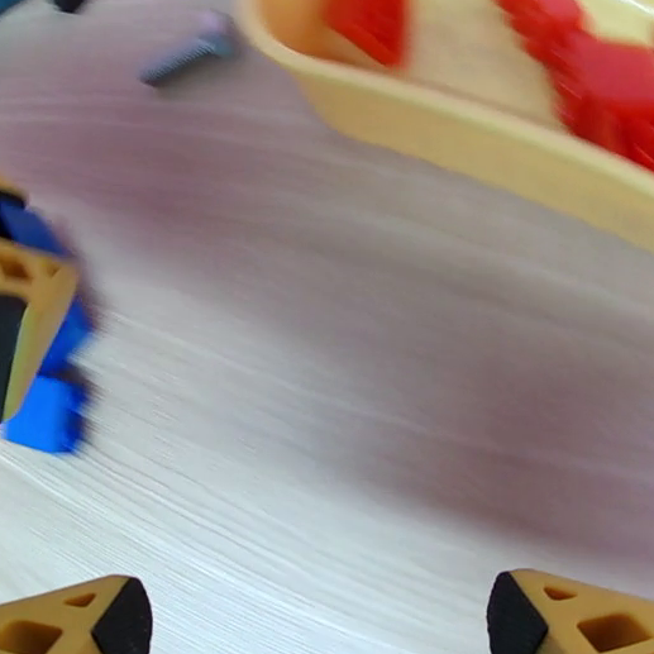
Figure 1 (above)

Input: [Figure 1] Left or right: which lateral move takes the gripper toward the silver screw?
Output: left
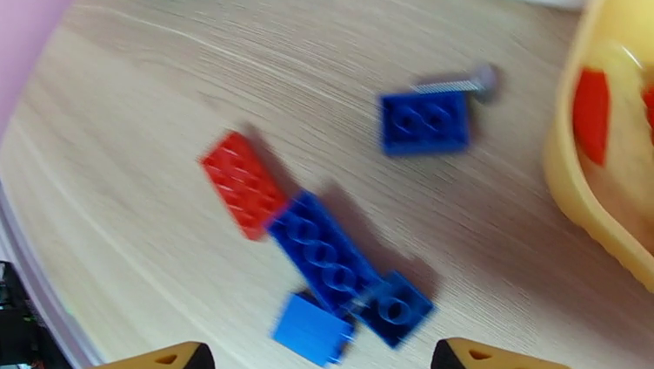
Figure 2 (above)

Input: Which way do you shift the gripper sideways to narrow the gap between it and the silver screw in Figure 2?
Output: right
